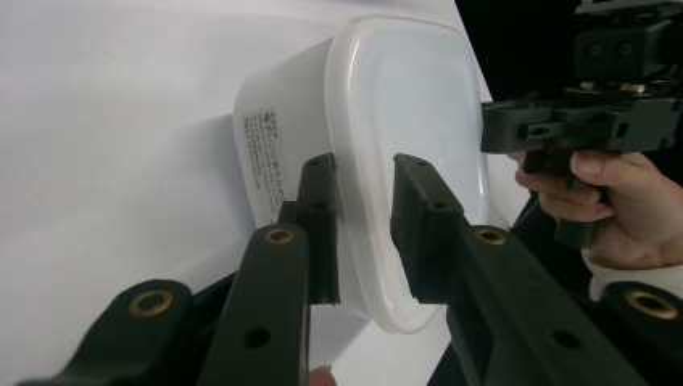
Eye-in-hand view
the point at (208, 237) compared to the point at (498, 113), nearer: The point at (208, 237).
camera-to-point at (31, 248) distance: 0.102 metres.
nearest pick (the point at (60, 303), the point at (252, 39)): The point at (60, 303).
